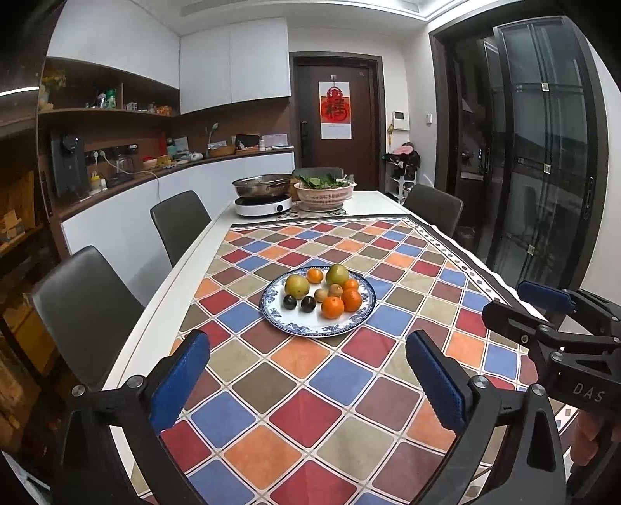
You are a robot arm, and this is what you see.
Q: At what distance from the camera does the checked cloth at (341, 379) appear in centimeters? Round it. Format: JSON
A: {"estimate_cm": 30}
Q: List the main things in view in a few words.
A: Table, patterned tablecloth, fruit plate, pan, basket, chairs, cabinets, doors
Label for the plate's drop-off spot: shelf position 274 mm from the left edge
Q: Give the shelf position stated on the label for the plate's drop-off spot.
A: 274 mm
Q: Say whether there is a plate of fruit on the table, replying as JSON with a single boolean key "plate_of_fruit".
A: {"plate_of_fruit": true}
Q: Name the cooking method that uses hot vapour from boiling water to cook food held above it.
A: Steaming
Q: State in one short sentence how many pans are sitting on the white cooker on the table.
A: There is one pan on the cooker.
